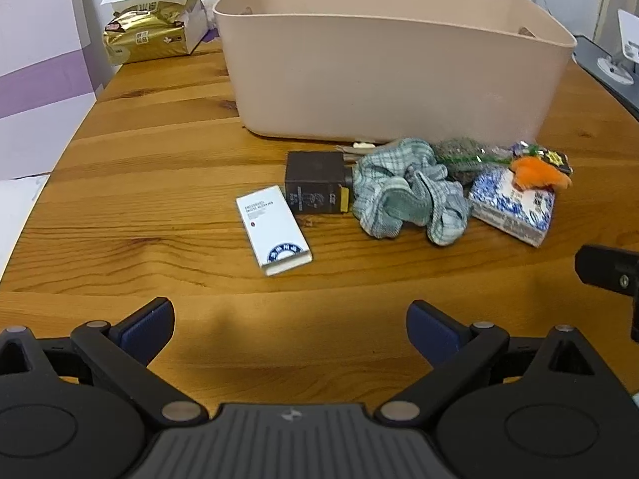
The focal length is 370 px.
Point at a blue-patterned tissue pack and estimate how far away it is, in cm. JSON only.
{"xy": [513, 205], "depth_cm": 22.9}
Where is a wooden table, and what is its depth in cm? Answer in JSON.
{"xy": [151, 197], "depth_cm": 28.8}
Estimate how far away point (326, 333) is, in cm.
20.4
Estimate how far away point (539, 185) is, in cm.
22.7
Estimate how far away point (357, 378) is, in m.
0.18
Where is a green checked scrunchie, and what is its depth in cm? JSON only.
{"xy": [408, 192], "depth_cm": 21.2}
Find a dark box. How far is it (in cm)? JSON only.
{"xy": [316, 190], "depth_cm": 24.6}
